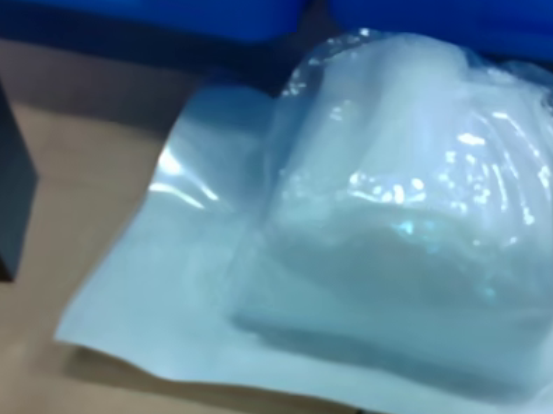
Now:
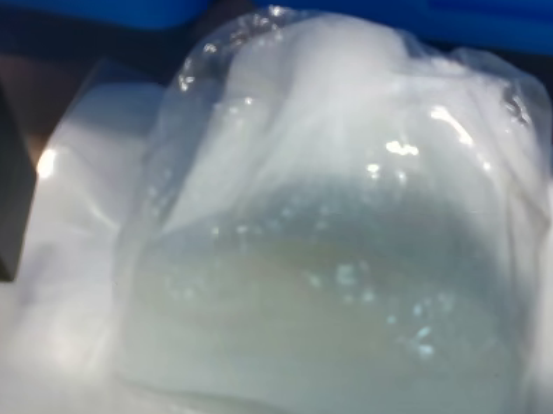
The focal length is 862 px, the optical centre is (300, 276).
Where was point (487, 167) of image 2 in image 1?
[537, 154]
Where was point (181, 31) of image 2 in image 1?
[267, 40]
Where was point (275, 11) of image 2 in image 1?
[364, 32]
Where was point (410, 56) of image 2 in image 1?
[471, 67]
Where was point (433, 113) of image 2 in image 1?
[494, 113]
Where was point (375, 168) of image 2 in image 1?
[452, 154]
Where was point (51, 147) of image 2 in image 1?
[171, 138]
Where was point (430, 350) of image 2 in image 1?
[491, 293]
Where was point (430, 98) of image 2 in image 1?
[490, 101]
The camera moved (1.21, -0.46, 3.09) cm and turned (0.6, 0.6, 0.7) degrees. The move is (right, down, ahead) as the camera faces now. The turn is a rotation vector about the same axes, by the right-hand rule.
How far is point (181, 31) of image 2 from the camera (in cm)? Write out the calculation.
Match in image 1: (267, 40)
Lens distortion: small
With the camera's turn undone = (267, 40) rotated by (-0.6, -0.6, -0.7) degrees = (255, 50)
Shift in x = 255 - 181 = 74 px
Pixels from centre = 255 - 300 = -45 px
Depth = (focal length * move right - pixels from centre * move ahead) / shift = (862 * 1.21 - (-45) * 3.09) / 74 = (1043.02 - (-139.05)) / 74 = 1182.07 / 74 = 16.0 cm
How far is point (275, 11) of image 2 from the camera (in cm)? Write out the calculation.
Match in image 1: (364, 32)
Lens distortion: small
With the camera's turn undone = (364, 32) rotated by (-0.6, -0.6, -0.7) degrees = (352, 41)
Shift in x = 352 - 275 = 77 px
Pixels from centre = 352 - 300 = 52 px
Depth = (focal length * move right - pixels from centre * move ahead) / shift = (862 * 1.21 - 52 * 3.09) / 77 = (1043.02 - 160.68) / 77 = 882.34 / 77 = 11.5 cm
